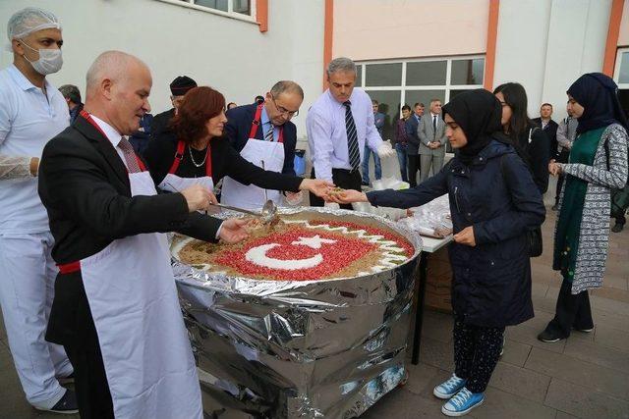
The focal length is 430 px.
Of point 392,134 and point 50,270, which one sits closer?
point 50,270

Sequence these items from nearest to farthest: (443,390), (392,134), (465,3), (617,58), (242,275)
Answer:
(242,275)
(443,390)
(617,58)
(465,3)
(392,134)

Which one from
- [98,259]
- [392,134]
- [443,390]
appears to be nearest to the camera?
[98,259]

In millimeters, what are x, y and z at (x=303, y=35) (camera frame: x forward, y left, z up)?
(11945, 317, 4879)

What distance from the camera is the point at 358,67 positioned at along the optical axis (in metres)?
11.3

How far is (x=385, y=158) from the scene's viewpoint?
12.6ft

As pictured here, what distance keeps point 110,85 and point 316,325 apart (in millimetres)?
1189

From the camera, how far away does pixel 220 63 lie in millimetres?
10539

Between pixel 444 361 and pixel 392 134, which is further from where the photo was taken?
pixel 392 134

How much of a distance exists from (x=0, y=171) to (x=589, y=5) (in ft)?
30.7

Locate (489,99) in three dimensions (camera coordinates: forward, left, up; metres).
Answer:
(2.07, -0.85, 0.53)

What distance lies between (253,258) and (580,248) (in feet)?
7.40

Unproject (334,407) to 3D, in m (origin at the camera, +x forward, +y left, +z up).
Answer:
(2.04, -0.10, -0.95)

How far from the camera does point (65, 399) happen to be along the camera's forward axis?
2451 millimetres

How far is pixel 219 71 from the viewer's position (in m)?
10.6

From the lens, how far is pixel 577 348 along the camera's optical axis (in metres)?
3.14

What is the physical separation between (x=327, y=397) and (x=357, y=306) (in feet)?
1.61

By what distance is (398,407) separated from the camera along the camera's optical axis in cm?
249

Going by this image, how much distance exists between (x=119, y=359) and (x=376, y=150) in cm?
292

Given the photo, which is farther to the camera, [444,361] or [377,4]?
[377,4]

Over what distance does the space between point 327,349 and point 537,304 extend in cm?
285

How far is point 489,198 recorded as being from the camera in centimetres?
215

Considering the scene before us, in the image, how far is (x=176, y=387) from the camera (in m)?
1.71
